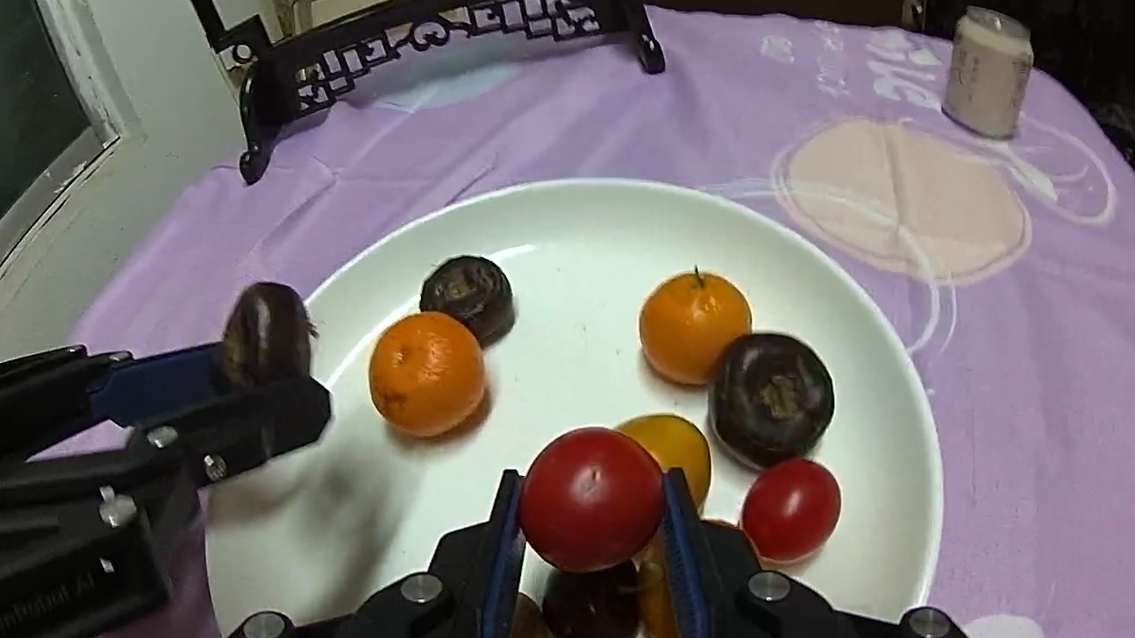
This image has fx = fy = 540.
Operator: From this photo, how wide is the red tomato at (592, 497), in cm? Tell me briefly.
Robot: About 3.1 centimetres.
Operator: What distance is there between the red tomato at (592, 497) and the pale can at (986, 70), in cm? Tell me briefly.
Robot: Somewhere around 39.1 centimetres.
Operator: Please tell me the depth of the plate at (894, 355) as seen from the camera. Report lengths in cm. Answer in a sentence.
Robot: I'd estimate 16.2 centimetres.
